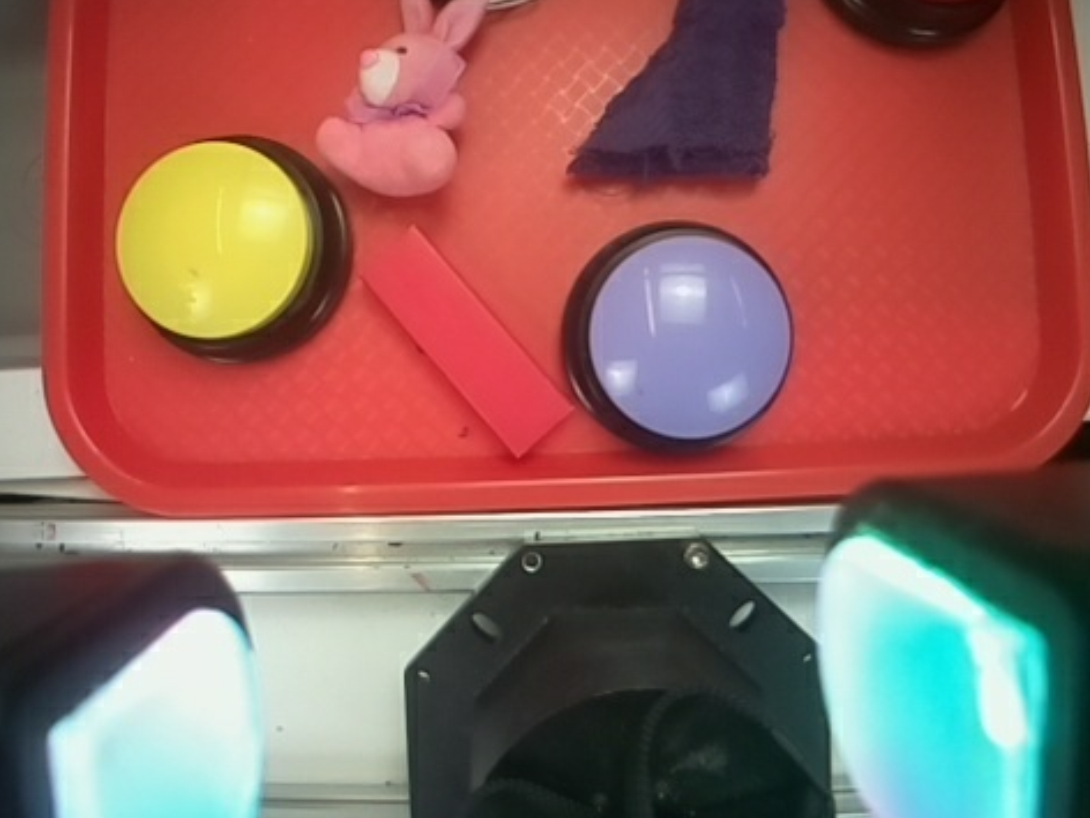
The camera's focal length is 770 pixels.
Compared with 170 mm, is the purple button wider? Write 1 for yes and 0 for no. 0
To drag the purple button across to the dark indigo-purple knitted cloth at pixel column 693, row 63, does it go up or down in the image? up
